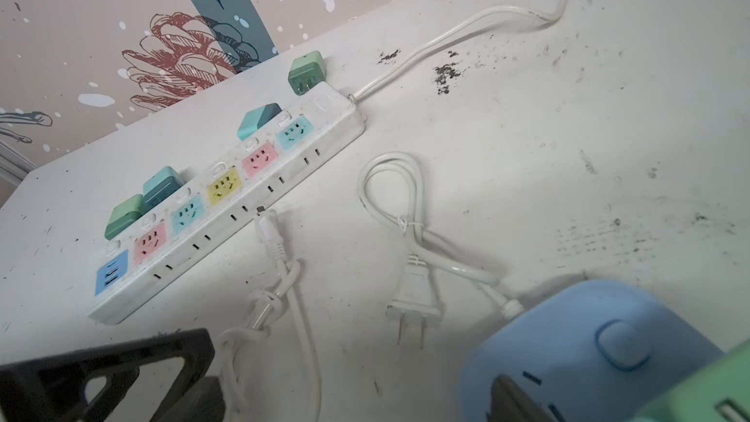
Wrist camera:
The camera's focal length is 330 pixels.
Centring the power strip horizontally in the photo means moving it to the right.
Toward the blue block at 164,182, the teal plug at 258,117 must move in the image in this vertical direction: down.
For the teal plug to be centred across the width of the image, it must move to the right.
